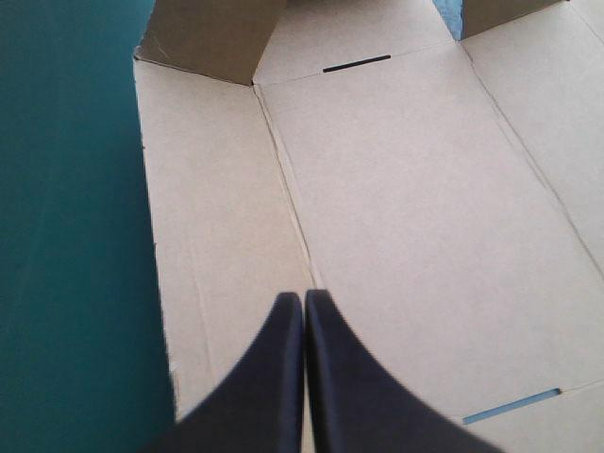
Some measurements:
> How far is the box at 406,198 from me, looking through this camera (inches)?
13.1 in
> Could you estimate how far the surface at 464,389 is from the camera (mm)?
272 mm
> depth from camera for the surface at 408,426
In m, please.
0.063 m
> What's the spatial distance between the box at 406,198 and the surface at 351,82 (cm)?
11.7 cm
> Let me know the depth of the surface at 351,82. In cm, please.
39.0 cm
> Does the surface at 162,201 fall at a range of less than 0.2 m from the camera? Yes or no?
No
